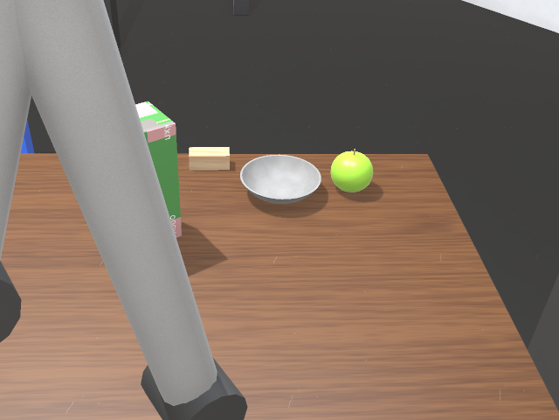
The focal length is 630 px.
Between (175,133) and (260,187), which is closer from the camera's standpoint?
(175,133)

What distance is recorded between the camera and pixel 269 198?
0.90 metres

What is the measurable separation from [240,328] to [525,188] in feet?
5.82

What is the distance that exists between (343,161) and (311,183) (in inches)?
2.38

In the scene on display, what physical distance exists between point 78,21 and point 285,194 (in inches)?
28.08

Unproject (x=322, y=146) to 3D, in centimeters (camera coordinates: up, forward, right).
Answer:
(24.2, 241.0, 16.5)

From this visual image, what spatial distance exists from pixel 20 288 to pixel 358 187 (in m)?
0.49

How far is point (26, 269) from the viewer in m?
0.80

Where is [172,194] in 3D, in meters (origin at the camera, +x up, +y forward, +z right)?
(0.020, 0.820, -0.140)

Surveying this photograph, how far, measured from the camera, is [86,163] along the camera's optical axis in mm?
289

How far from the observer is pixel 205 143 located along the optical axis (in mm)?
2384

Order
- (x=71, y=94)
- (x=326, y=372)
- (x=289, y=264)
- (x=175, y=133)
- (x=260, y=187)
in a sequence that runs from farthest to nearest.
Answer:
(x=260, y=187), (x=289, y=264), (x=175, y=133), (x=326, y=372), (x=71, y=94)

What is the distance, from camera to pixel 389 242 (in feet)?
2.88

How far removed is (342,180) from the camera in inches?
37.17

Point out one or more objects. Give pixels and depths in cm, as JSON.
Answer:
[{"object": "bowl", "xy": [280, 178], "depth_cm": 98.9}, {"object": "block", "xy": [209, 157], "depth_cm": 99.4}]

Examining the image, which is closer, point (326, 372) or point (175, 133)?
point (326, 372)

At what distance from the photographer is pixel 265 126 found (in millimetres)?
2517

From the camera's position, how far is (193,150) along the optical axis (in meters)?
1.00
